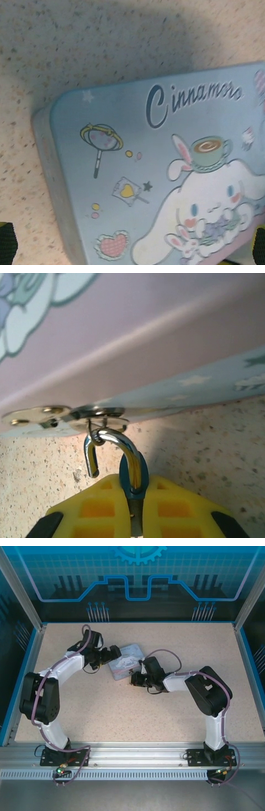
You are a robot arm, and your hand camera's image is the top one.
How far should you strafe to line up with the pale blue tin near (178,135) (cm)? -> About 2.6 cm right, I think.
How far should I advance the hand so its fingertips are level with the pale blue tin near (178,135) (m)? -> Something like 0.060 m.
